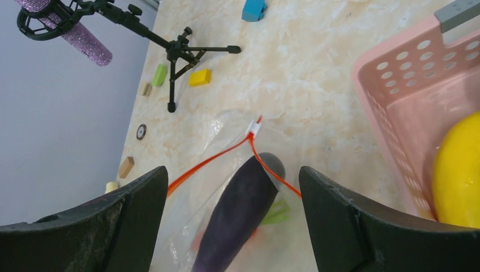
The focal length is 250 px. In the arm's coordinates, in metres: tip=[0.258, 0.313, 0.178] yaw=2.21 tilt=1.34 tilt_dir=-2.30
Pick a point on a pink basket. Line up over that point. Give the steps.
Pink basket: at (415, 75)
Where the gripper would land: (334, 201)
Gap right in the picture ~ 0.102 m
Gap up in the picture ~ 0.095 m
Picture right, in the arm's axes = (cos(yaw), sin(yaw)) = (cos(2.21), sin(2.21)) = (-0.597, 0.803)
Picture up, in the arm's axes = (-sin(yaw), cos(yaw)) = (-0.803, -0.597)
Move = gap right * picture right + gap up * picture up = 0.102 * (-0.597, 0.803) + 0.095 * (-0.803, -0.597) = (-0.137, 0.025) m
Target = tip + move = (0.258, 0.313) + (-0.137, 0.025) = (0.121, 0.338) m
Distance to move = sqrt((-0.137)**2 + 0.025**2) = 0.139 m
Lined up before the move (within 0.02 m)? 0.139 >= 0.02, so no
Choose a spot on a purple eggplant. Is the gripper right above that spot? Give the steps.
Purple eggplant: at (251, 192)
Where the gripper would land: (334, 201)
Gap right in the picture ~ -0.054 m
Gap up in the picture ~ 0.006 m
Picture right, in the arm's axes = (cos(yaw), sin(yaw)) = (cos(2.21), sin(2.21)) = (-0.597, 0.803)
Picture up, in the arm's axes = (-sin(yaw), cos(yaw)) = (-0.803, -0.597)
Move = gap right * picture right + gap up * picture up = -0.054 * (-0.597, 0.803) + 0.006 * (-0.803, -0.597) = (0.027, -0.047) m
Target = tip + move = (0.258, 0.313) + (0.027, -0.047) = (0.285, 0.266) m
Distance to move = sqrt(0.027**2 + (-0.047)**2) = 0.054 m
Lined up (within 0.02 m)? 0.054 >= 0.02, so no
